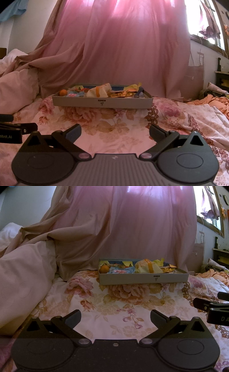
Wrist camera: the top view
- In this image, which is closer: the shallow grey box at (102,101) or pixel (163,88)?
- It's the shallow grey box at (102,101).
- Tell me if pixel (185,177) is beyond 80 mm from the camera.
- no
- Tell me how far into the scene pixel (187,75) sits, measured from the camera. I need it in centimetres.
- The camera is 66.8 cm from pixel (187,75).
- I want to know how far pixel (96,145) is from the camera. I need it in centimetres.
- That's 25.8 cm.
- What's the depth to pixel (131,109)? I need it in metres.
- That's 0.357 m.
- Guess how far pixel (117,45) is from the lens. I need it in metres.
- The camera is 0.592 m from pixel (117,45).
